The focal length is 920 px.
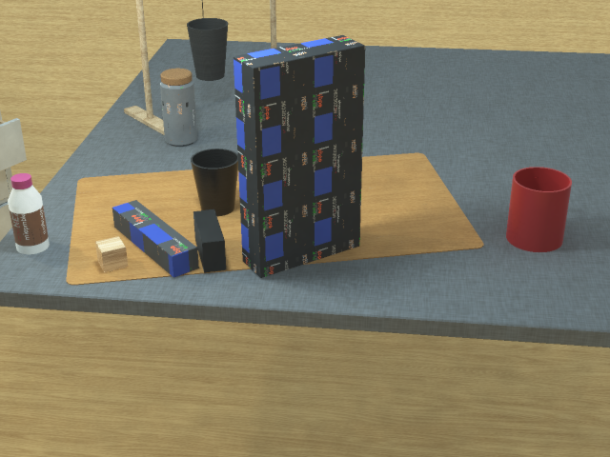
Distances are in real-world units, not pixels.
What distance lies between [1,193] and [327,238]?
142.4 centimetres

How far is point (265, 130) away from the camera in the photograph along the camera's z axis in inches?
49.25

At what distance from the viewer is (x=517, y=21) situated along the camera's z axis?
4960 mm

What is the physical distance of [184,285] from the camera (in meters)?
1.346

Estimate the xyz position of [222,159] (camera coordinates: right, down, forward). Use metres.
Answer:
(-0.138, -0.116, 1.543)

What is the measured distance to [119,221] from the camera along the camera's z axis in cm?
146.8

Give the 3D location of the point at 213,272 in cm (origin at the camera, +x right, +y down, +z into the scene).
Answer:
(-13.6, 6.6, 137.6)

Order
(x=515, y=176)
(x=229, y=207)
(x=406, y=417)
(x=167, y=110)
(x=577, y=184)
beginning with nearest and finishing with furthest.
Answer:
(x=515, y=176), (x=229, y=207), (x=577, y=184), (x=167, y=110), (x=406, y=417)

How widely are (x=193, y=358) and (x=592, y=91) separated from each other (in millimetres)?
1175

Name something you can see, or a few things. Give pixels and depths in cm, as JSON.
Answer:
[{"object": "jar", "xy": [178, 107], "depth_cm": 173.1}, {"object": "block", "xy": [210, 241], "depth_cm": 134.9}]

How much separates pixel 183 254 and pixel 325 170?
24.3cm

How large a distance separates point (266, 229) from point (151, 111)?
642 millimetres

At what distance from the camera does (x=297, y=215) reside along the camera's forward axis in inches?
52.94

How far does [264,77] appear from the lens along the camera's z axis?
121.4 centimetres

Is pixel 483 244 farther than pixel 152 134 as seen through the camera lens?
No

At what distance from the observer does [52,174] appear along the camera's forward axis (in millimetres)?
3336

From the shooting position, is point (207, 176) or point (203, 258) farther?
point (207, 176)

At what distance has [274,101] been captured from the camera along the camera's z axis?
1238 mm
